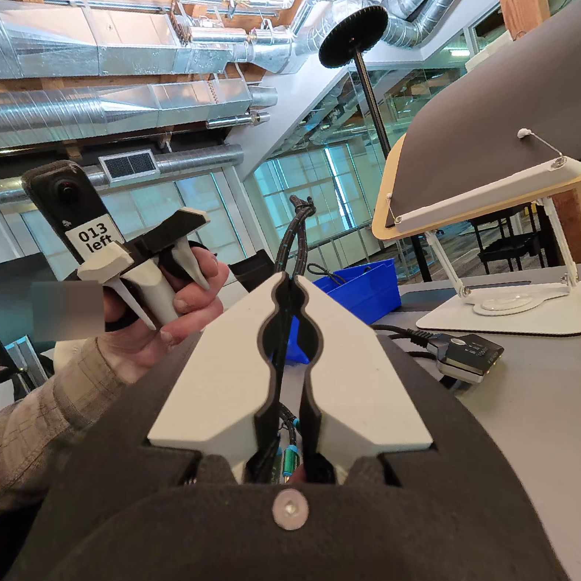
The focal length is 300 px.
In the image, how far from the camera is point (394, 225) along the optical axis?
49.7 cm

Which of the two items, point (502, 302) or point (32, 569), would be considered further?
point (502, 302)

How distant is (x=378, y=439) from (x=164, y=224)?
0.20 m

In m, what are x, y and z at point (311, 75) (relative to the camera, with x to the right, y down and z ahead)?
(0.233, -2.426, 3.519)

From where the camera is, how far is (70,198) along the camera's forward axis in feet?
0.83

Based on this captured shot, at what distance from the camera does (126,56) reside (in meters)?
2.51

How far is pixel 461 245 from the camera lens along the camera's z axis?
470.7 cm

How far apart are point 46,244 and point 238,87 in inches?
138.21

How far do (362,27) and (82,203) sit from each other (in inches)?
81.73

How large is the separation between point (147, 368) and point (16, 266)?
382.5 centimetres

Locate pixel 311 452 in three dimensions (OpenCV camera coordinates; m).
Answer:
(0.020, 0.154, 0.273)

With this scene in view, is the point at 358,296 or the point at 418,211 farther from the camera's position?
the point at 358,296

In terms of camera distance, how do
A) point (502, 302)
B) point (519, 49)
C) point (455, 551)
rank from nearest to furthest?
point (455, 551) < point (502, 302) < point (519, 49)

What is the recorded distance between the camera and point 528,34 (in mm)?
476

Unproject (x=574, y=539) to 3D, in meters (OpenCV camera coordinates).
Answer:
(0.151, 0.134, 0.152)

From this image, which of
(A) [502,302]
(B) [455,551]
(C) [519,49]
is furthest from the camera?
(C) [519,49]

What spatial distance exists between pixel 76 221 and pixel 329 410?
28.4 centimetres

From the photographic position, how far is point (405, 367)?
0.08 meters

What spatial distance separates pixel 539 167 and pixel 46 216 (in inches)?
18.91

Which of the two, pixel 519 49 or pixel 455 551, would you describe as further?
pixel 519 49

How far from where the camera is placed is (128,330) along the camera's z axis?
253 millimetres

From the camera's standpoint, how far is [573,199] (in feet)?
6.89

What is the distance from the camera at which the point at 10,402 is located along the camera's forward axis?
9.529 ft
